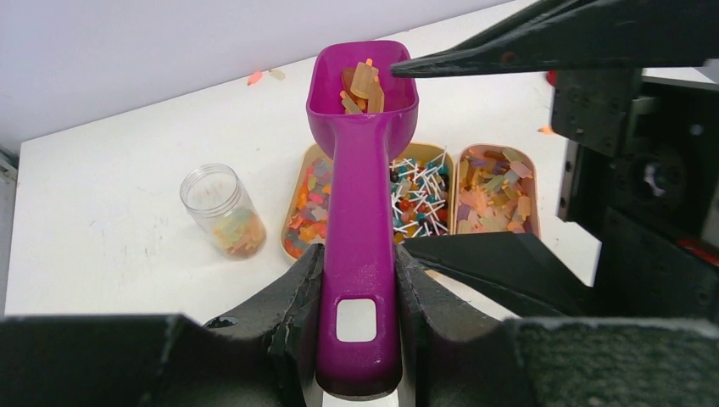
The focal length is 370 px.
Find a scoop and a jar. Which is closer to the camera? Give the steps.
Scoop: at (363, 140), depth ≈ 15.2 cm
Jar: at (213, 194), depth ≈ 39.2 cm
Compare the depths: 15.2 < 39.2
Answer: scoop
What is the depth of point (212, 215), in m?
0.381
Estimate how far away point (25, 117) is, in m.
0.568
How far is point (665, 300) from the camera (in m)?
0.126
